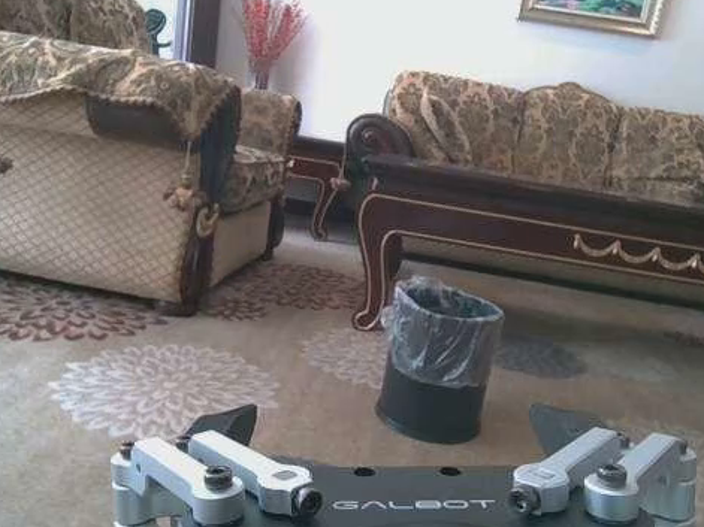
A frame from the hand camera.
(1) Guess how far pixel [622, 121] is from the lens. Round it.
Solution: 3.26 m
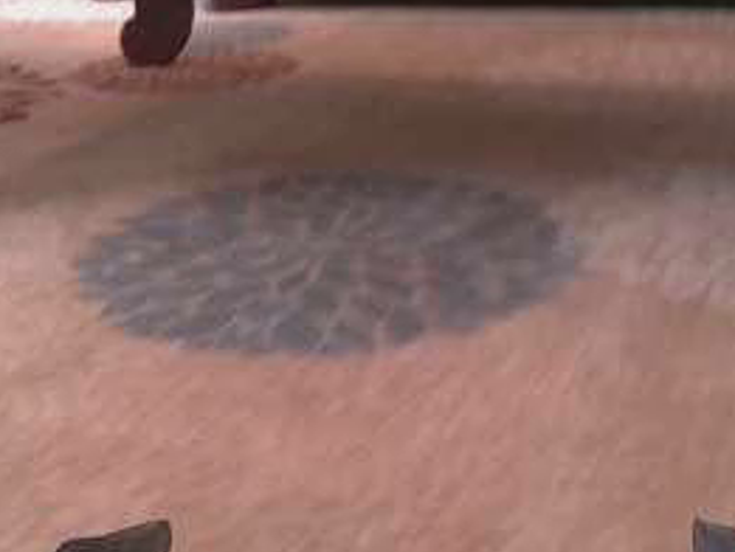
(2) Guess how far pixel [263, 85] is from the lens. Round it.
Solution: 1.38 m
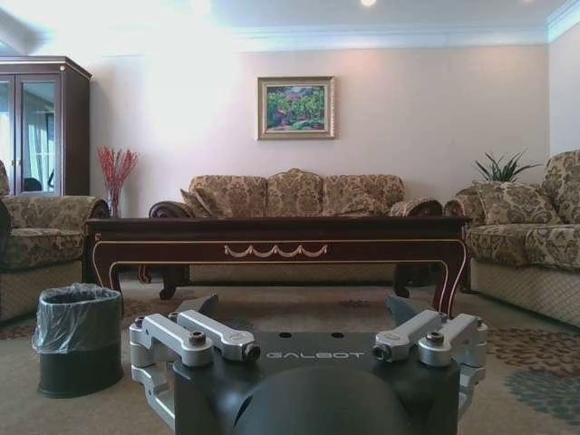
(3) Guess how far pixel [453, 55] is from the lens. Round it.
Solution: 3.64 m
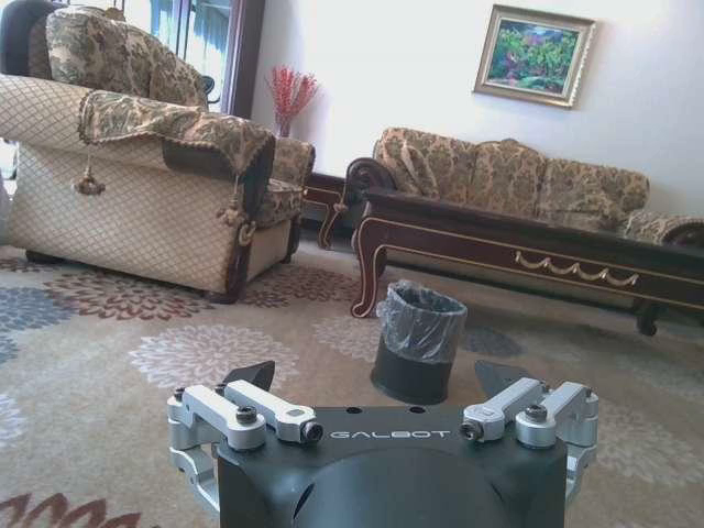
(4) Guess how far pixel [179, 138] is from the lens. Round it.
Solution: 1.34 m
